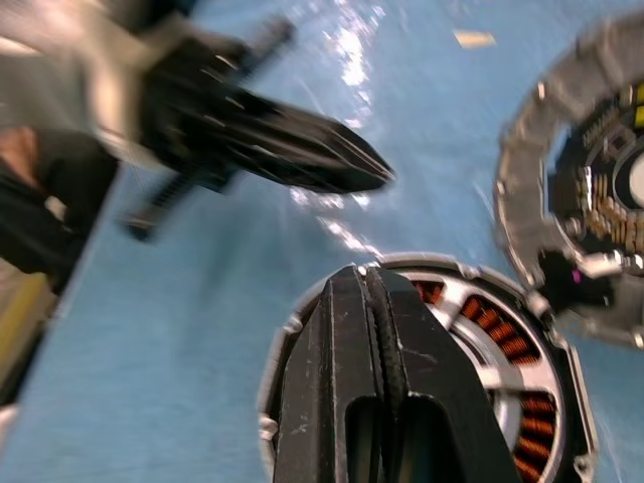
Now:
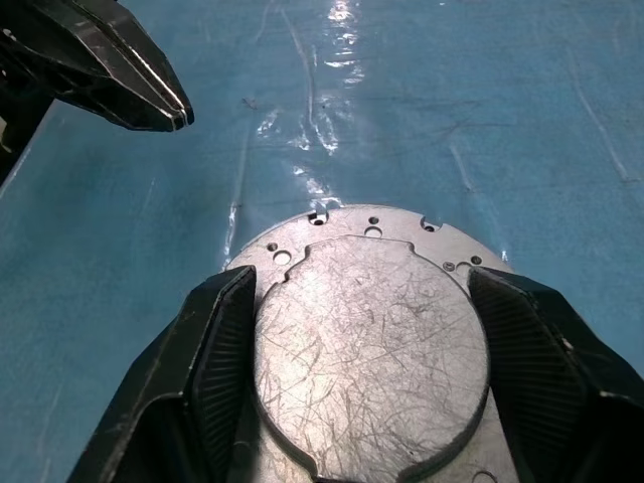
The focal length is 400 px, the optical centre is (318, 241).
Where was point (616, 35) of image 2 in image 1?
hidden
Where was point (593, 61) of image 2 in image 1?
hidden
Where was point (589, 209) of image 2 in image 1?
hidden
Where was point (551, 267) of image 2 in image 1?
hidden
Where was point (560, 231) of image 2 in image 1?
hidden
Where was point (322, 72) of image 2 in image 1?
hidden
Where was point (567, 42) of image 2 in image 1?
hidden
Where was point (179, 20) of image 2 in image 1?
hidden
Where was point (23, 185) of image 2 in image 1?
[103, 280]
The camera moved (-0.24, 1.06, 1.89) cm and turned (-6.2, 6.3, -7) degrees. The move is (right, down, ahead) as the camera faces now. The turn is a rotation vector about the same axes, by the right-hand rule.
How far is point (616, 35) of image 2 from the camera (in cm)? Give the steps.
Match in image 1: hidden, so can't triangulate
Depth ≈ 24.1 cm
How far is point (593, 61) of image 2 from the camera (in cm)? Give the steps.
Match in image 1: hidden, so can't triangulate
Depth ≈ 22.7 cm
